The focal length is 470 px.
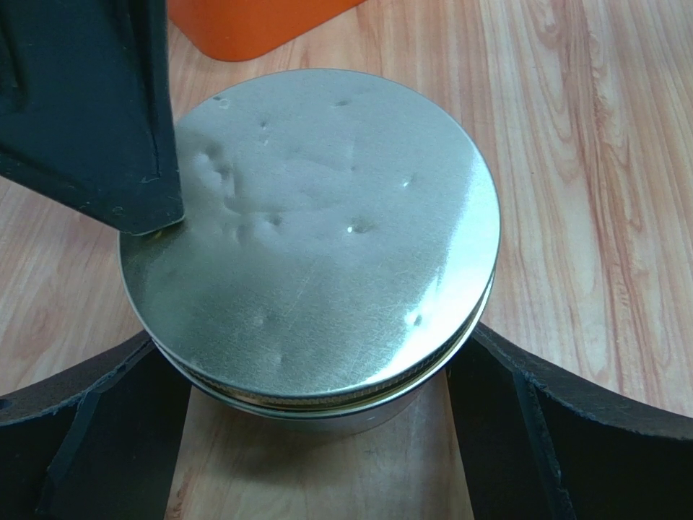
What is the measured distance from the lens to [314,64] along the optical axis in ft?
0.699

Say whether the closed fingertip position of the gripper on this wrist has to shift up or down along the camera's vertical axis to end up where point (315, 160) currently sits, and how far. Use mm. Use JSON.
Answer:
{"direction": "up", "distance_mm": 42}

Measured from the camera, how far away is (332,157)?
4.07 inches

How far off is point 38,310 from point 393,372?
0.138 m

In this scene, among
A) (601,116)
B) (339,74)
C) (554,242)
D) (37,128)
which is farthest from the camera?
(601,116)

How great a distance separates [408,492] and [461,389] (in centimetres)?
3.5

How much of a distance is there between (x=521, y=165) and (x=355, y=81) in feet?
0.327

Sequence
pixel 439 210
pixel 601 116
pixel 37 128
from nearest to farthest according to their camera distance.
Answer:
pixel 37 128 → pixel 439 210 → pixel 601 116

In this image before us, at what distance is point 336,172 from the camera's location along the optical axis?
0.101m

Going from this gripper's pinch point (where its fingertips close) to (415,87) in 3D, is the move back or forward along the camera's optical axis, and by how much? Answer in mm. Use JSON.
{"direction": "forward", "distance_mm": 59}

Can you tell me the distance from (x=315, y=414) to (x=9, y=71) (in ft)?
0.243

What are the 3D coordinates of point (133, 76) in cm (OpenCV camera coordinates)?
(-3.5, -3.0, 7.4)

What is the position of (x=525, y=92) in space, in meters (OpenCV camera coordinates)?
(0.078, -0.073, 0.207)

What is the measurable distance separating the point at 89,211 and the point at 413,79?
0.165 metres

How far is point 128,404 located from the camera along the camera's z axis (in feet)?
0.305

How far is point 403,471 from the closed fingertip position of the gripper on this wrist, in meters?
0.050

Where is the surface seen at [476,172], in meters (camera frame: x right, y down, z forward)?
(0.027, -0.019, 0.101)

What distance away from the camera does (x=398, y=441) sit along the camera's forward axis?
0.142 metres

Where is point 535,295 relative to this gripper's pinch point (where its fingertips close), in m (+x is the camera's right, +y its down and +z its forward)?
(0.073, -0.008, 0.015)

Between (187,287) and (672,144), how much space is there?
200 millimetres

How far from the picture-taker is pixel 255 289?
0.089 m

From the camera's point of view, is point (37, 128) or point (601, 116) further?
point (601, 116)

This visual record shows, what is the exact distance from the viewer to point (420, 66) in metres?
0.214

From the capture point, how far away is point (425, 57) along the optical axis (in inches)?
8.51

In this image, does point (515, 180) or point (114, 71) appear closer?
point (114, 71)

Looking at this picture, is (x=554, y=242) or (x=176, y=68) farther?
(x=176, y=68)

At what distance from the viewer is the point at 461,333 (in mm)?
91
